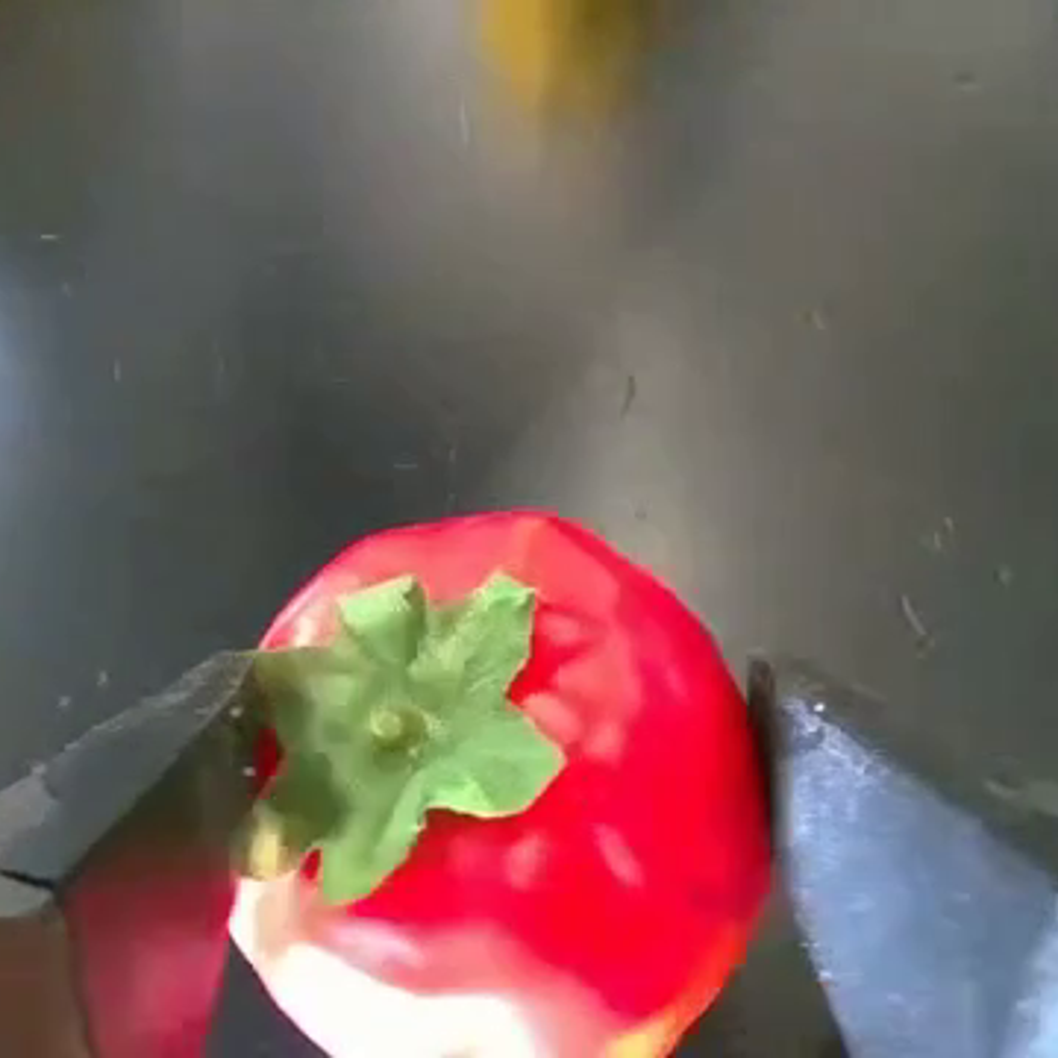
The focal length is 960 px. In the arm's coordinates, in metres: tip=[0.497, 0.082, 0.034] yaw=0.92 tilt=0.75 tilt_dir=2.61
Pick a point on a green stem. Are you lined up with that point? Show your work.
Green stem: pixel (395, 730)
Where the gripper would land, going straight down: (511, 702)
Gap right in the image ≈ -0.010 m
Gap up in the image ≈ -0.008 m
Image right, in the arm's axes = (cos(yaw), sin(yaw)) = (cos(0.92), sin(0.92)) = (0.606, 0.796)
Image up, in the arm's axes = (-sin(yaw), cos(yaw)) = (-0.796, 0.606)
Move = gap right * image right + gap up * image up = -0.010 * (0.606, 0.796) + (-0.008) * (-0.796, 0.606) = (0.000, -0.013) m
New position = tip + move = (0.497, 0.082) + (0.000, -0.013) = (0.497, 0.069) m
Distance to move = sqrt(0.000^2 + (-0.013)^2) = 0.013 m
Lined up (within 0.02 m)? 0.013 < 0.02, so yes
